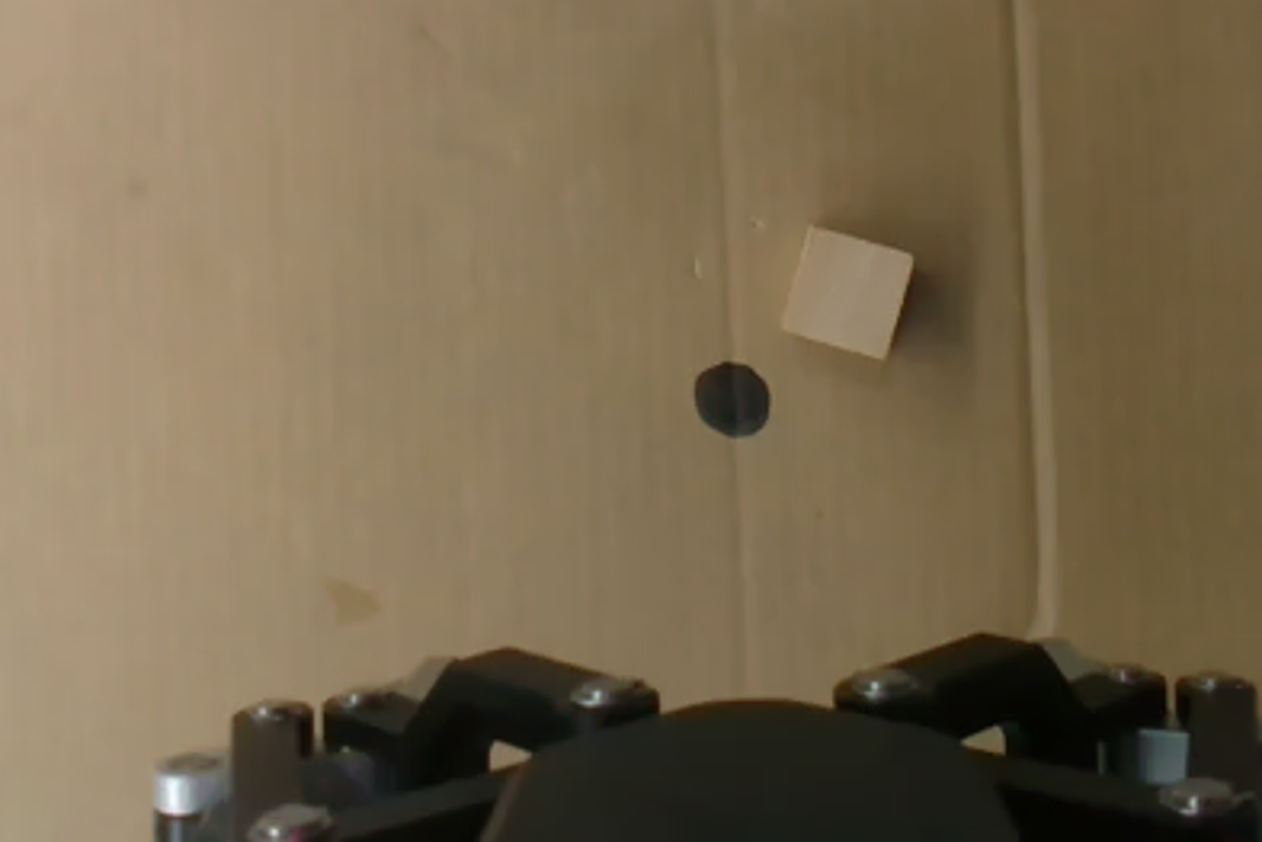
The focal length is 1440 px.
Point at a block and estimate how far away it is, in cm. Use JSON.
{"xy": [844, 308], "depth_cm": 39.1}
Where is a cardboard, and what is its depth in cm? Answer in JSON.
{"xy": [296, 254], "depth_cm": 41.4}
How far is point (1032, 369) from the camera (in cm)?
41.7
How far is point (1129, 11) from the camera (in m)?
0.419
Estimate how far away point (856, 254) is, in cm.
39.1
